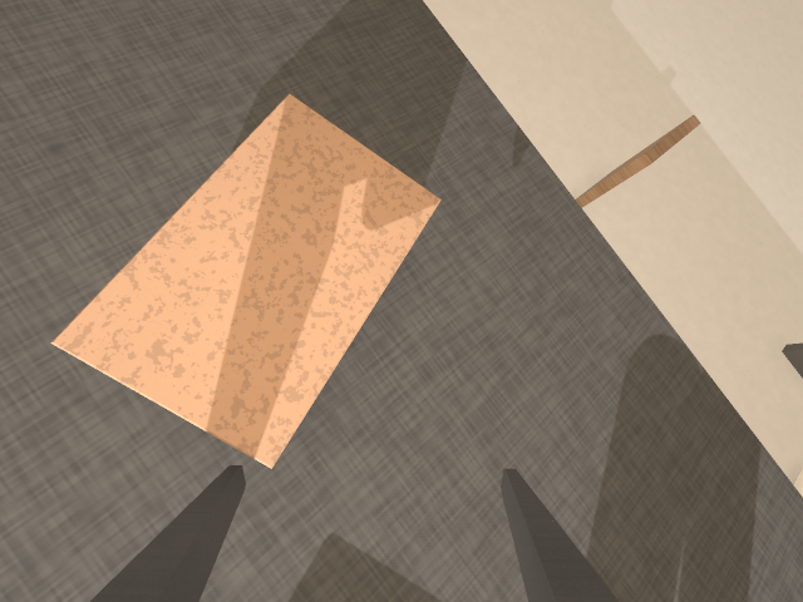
delta to the box at pixel (256,282) (gripper frame): Left: 4.7 cm; up: 6.7 cm; forward: 3.4 cm
finger alignment to the point at (210,48): Left: 11.8 cm; up: 18.1 cm
the point at (4,411) left-right relation to gripper: Left
fingertip plane to the point at (210,48): 18.4 cm
in-hand camera vertical offset from the tool axis to the point at (4,411): Up: 0.1 cm
